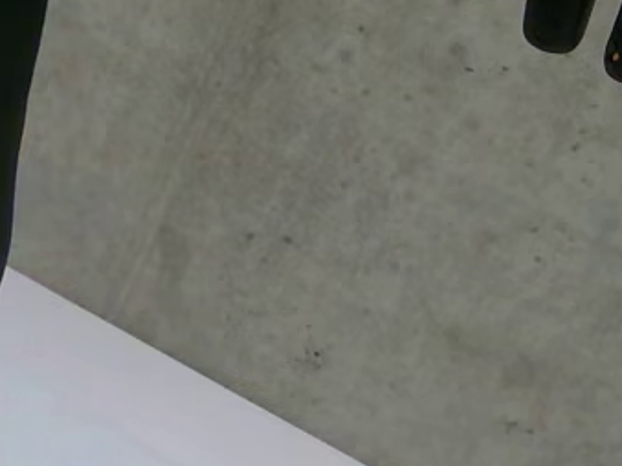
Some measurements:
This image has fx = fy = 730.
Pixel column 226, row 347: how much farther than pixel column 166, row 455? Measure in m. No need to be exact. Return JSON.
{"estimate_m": 0.17}

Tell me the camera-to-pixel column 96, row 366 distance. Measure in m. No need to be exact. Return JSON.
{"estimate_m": 0.67}

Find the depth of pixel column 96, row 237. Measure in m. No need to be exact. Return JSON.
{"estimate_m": 0.77}

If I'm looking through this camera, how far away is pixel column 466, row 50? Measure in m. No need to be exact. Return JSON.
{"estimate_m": 0.67}

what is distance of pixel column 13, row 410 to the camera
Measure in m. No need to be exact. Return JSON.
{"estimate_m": 0.54}

